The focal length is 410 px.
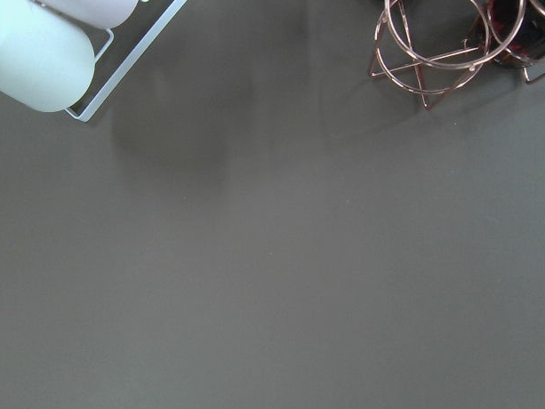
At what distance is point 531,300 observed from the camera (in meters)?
0.364

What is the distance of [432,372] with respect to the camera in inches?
14.67

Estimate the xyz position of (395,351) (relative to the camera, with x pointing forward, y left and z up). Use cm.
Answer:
(37.7, -11.2, -13.4)

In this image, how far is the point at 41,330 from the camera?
0.417 meters

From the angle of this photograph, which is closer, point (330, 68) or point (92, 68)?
point (92, 68)

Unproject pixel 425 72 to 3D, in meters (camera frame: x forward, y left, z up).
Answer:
(0.378, -0.140, 0.121)

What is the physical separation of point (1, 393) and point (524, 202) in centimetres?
54.2

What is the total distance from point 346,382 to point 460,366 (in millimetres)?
103

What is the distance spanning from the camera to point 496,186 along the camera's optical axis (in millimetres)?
369

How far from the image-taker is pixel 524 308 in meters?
0.365

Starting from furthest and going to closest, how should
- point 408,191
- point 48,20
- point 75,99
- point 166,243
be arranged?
point 166,243, point 408,191, point 75,99, point 48,20

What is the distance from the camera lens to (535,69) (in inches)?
14.46

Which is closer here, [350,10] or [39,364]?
[350,10]

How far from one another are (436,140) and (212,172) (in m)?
0.210

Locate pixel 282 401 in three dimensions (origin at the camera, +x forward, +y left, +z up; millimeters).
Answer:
(388, -9, -185)

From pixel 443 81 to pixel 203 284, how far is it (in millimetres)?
293

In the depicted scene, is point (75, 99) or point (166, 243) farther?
point (166, 243)

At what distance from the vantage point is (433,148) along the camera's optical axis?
1.235 ft

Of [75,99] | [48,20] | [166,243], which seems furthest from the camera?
[166,243]

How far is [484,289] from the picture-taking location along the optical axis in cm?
36.9

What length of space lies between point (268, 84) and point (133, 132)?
141 millimetres

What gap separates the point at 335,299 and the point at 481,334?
0.132 meters

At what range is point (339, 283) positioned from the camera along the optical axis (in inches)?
15.11
